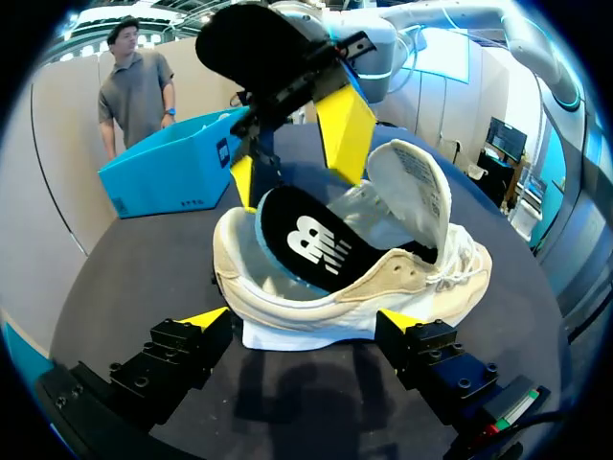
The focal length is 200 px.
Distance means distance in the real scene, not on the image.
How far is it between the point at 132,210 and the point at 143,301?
266mm

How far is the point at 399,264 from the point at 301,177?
33.7 cm

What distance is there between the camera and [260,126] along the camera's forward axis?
0.138 m

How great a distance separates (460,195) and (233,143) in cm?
53.7

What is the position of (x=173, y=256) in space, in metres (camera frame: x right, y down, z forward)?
(-0.197, 0.032, 0.261)

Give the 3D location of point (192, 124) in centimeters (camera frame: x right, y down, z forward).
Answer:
(-37.5, -37.1, 52.8)

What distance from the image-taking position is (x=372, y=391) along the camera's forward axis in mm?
132

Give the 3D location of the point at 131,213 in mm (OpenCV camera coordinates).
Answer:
(-402, -51, 344)

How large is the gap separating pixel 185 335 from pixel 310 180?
37.6 cm

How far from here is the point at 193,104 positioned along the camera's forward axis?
177.3 centimetres

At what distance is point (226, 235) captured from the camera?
11.6cm

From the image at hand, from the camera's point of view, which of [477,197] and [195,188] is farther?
[477,197]

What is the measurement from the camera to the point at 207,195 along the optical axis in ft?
1.073

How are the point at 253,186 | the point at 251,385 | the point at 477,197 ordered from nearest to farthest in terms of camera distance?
1. the point at 253,186
2. the point at 251,385
3. the point at 477,197

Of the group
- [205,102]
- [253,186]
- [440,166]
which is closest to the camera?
[253,186]

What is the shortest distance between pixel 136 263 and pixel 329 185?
38.2 centimetres

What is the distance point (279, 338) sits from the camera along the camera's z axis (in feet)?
0.506

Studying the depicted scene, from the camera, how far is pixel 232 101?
78.99 inches

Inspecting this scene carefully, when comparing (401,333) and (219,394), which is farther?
(219,394)

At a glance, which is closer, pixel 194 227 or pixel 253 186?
pixel 253 186

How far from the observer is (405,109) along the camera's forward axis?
1607mm

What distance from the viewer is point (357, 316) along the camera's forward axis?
0.389 feet

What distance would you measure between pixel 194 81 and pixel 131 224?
7.746ft
